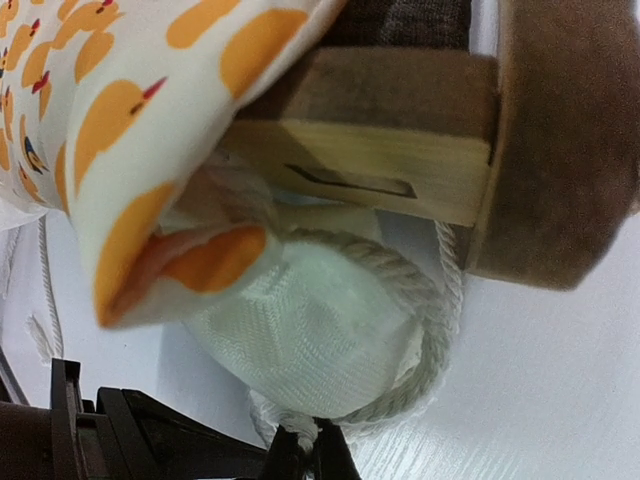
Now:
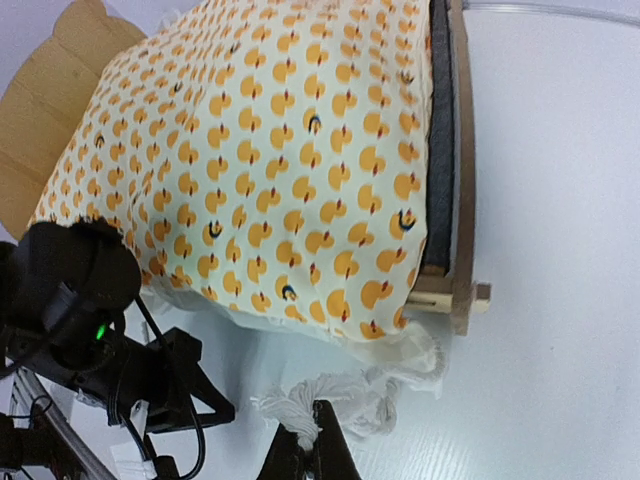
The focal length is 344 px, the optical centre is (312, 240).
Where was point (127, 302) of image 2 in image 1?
on the gripper
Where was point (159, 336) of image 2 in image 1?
moved
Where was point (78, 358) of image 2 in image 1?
moved
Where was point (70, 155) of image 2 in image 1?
out of view
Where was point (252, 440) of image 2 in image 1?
hidden
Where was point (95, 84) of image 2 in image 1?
out of view
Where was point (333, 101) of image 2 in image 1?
out of view
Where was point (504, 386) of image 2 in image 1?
[546, 389]
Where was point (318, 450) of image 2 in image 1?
on the gripper
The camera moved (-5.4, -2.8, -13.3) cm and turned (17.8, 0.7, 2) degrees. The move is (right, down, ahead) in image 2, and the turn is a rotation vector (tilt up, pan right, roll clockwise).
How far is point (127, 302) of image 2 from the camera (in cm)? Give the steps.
Same point in image 1: it moves with the camera, so can't triangulate
Depth by eye ≈ 15.8 cm
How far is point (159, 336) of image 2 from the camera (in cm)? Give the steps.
Same point in image 1: it moved, so can't triangulate
Depth by eye ≈ 23.1 cm
